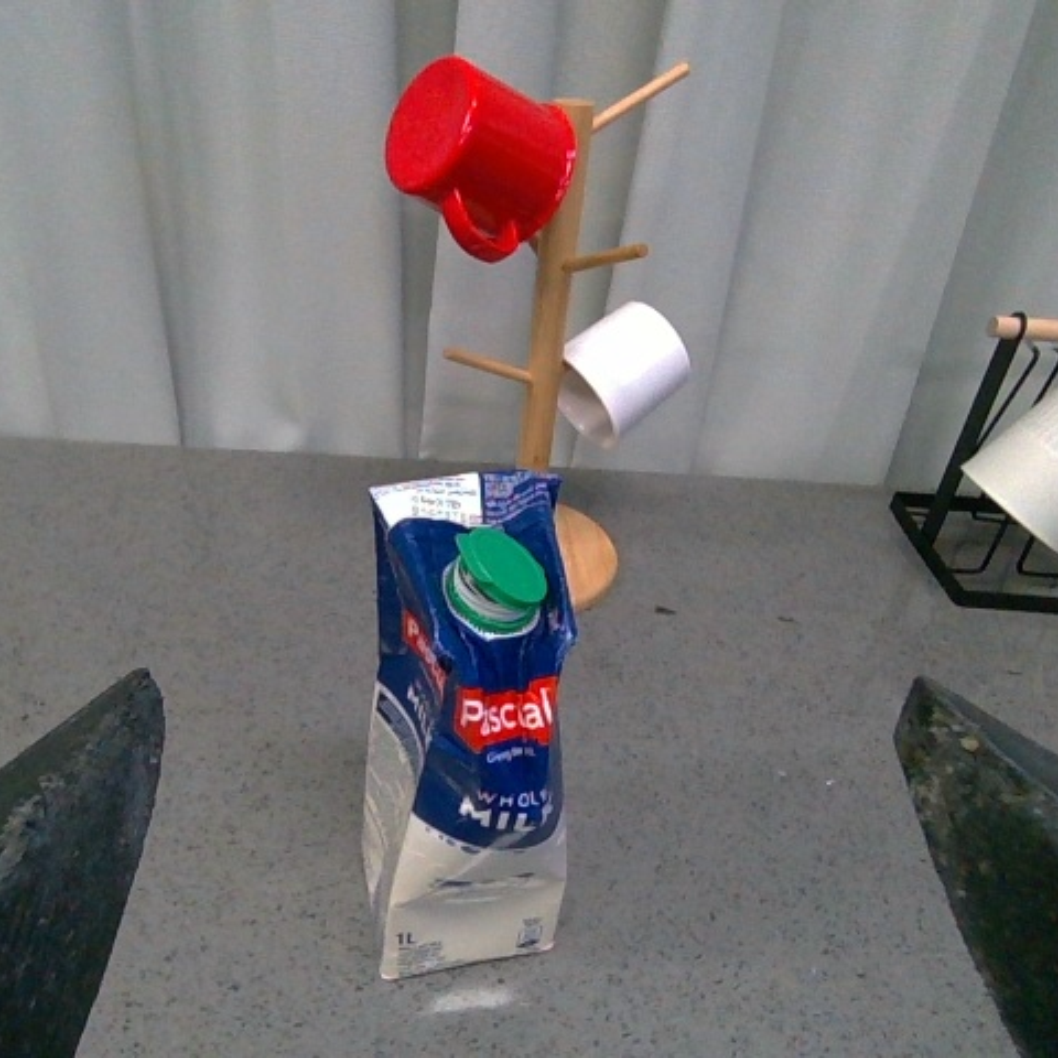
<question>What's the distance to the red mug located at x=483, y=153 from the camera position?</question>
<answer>40.4 cm</answer>
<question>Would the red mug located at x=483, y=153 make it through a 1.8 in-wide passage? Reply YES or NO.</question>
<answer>NO</answer>
